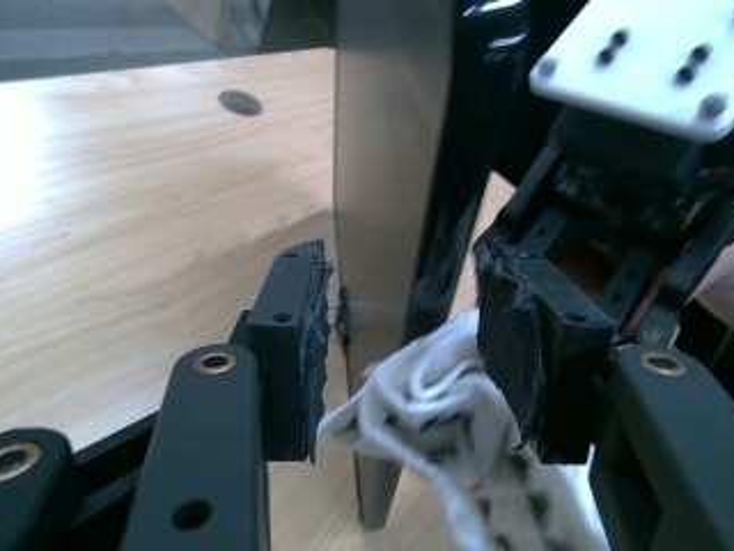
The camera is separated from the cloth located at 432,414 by 11.9cm.
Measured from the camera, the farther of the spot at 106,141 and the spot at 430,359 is the spot at 106,141.
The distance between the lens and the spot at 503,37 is 6.9cm.
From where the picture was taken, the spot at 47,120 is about 42.0cm away.
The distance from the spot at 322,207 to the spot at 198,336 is 19.2cm.
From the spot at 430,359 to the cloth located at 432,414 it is 1.3cm.
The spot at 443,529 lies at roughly 31.4cm from the camera.
